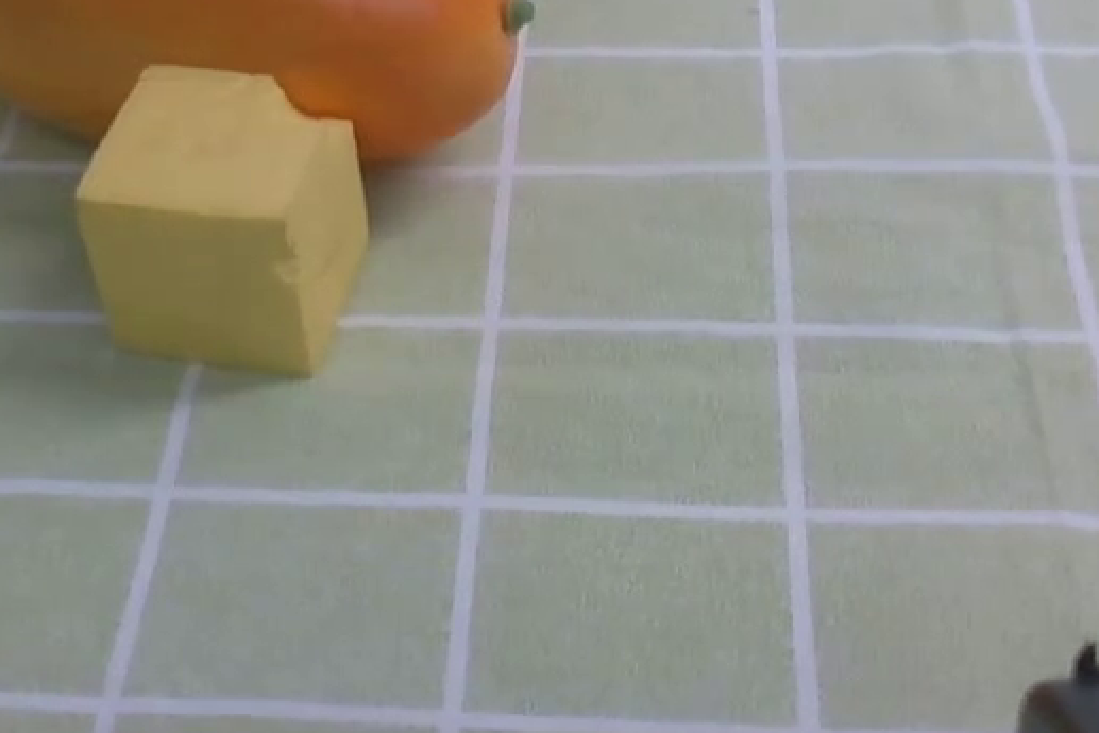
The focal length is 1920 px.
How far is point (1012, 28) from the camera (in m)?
0.372
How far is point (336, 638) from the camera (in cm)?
28.2
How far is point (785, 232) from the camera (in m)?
0.337
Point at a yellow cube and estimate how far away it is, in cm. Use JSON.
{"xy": [226, 224], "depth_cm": 30.0}
